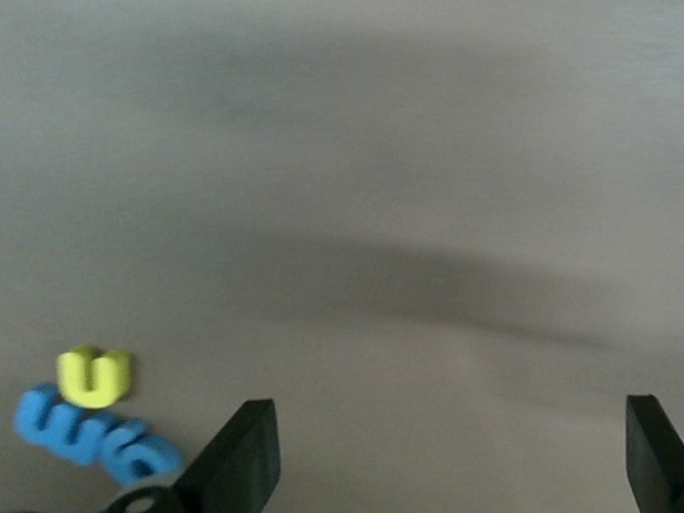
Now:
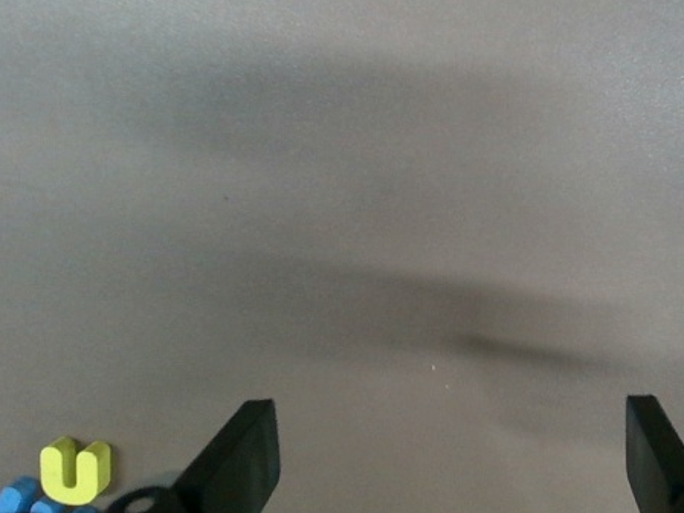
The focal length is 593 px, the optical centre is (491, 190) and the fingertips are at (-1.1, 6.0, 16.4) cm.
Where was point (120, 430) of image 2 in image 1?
[136, 340]
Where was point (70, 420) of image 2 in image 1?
[88, 331]
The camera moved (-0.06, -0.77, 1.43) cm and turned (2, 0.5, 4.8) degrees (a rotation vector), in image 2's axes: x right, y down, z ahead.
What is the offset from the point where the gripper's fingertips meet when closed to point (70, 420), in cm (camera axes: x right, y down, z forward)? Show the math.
Same point in image 1: (88, 331)
Lens distortion: small
Corrected for the turn = (88, 331) rotated by (-2, -0.5, -4.8) degrees = (91, 388)
Shift in y = 388 - 420 = -32 px
Pixels from centre = 388 - 190 = 198 px
Depth = (focal length · move down - pixels from centre · move ahead) / shift = (593 · (-0.77) - 198 · 1.43) / (-32) = (-456.61 - 283.14) / (-32) = -739.75 / (-32) = 23.1 cm
Right of the camera ≈ -16.6 cm
Down from the camera ≈ 9.1 cm
Offset = (right, down, depth) - fingertips = (-16.6, 9.1, 23.1) - (-1.1, 6.0, 16.4) = (-15.5, 3.1, 6.7) cm
If I closed now, would that point be between the fingertips? no
